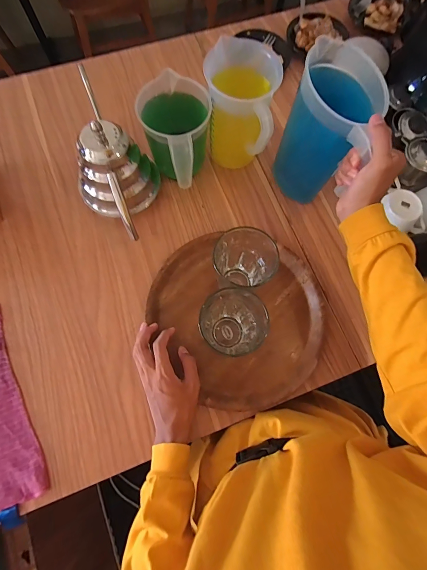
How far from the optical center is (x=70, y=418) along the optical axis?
1.513ft

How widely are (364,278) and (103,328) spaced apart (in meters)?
0.41

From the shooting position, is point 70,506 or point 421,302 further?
point 70,506

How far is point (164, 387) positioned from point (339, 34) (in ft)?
2.70

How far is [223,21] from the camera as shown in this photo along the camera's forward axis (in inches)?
83.34

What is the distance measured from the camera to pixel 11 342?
0.49 metres

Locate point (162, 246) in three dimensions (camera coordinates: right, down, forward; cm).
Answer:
(-9.2, -7.0, 54.2)

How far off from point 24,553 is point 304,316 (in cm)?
99.5

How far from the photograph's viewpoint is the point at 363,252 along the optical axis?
39.7cm

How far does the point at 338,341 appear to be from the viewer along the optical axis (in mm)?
506

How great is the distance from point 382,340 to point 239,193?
1.169 ft

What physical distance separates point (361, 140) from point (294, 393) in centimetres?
36.8

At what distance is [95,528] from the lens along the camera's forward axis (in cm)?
115.5

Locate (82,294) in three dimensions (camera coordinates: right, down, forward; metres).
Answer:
(-0.228, 0.017, 0.516)

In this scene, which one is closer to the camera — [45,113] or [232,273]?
[232,273]

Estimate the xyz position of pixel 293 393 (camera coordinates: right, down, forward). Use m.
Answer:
(0.125, 0.168, 0.463)

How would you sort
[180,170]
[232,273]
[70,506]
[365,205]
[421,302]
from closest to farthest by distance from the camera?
[421,302] → [365,205] → [180,170] → [232,273] → [70,506]

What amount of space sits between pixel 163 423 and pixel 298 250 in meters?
0.37

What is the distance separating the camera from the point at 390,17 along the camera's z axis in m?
0.70

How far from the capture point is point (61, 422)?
45.9 cm

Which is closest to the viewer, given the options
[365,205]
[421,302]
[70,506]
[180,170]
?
[421,302]

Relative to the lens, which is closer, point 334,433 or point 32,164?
point 334,433

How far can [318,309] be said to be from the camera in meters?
0.50
